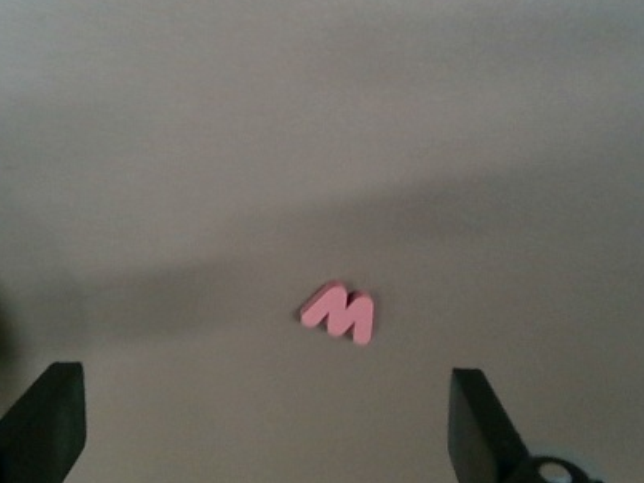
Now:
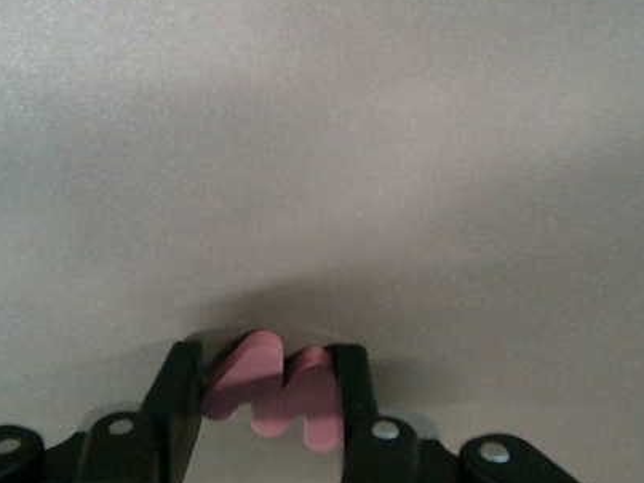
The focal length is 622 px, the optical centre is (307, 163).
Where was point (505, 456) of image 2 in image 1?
on the gripper
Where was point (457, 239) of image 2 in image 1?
[427, 235]
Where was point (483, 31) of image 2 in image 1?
[449, 142]
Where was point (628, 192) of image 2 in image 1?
[504, 219]
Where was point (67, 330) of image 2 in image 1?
[224, 270]
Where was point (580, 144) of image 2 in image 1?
[485, 196]
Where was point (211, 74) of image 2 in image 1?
[325, 148]
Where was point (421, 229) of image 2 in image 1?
[411, 229]
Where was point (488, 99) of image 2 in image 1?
[448, 172]
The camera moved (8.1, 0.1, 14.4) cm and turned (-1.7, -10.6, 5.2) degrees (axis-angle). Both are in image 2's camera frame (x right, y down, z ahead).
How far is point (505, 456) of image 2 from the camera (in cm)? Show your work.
Match in image 1: it moves with the camera, so can't triangulate
Depth: about 10.6 cm
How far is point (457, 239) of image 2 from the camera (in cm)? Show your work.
Match in image 1: (427, 235)
Lens distortion: small
Without the rotation = (427, 235) rotated by (1.7, 10.6, -5.2) degrees = (557, 203)
Parallax in x = 557 - 457 = 100 px
Pixels from centre = 557 - 307 = 250 px
Depth = (focal length * move right - pixels from centre * move ahead) / parallax = (622 * 8.1 - 250 * 14.4) / 100 = (5038.2 - 3600) / 100 = 1438.2 / 100 = 14.4 cm
